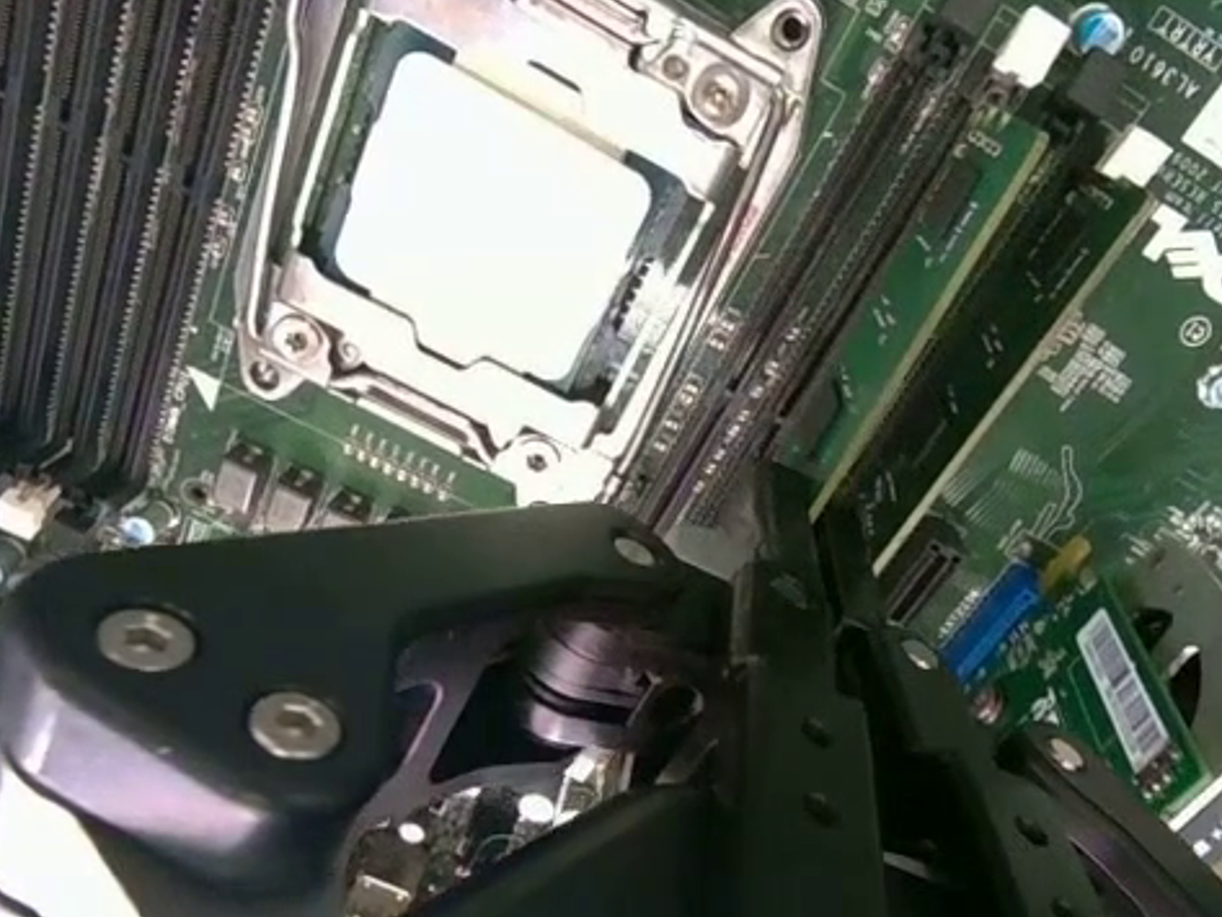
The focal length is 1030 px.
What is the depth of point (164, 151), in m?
0.165
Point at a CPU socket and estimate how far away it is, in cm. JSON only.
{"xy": [548, 161], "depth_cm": 15.7}
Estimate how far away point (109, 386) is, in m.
0.190
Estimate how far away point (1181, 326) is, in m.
0.170
